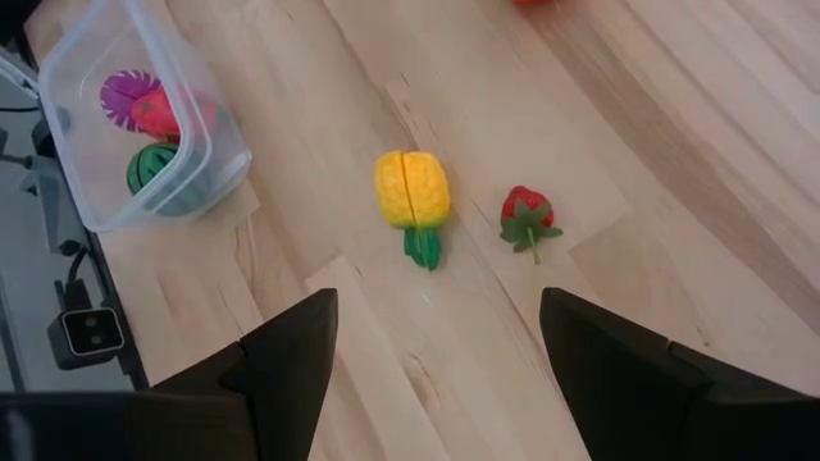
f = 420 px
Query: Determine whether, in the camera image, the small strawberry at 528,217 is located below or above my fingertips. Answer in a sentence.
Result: In the camera image, the small strawberry at 528,217 is above the fingertips.
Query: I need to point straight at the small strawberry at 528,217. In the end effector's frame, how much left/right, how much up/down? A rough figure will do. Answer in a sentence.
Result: Move 6 cm to the right and 2 cm down.
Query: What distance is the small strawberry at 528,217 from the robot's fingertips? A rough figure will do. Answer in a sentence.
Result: It's 15 cm.
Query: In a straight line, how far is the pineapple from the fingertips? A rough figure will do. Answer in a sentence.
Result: The fingertips are 16 cm from the pineapple.
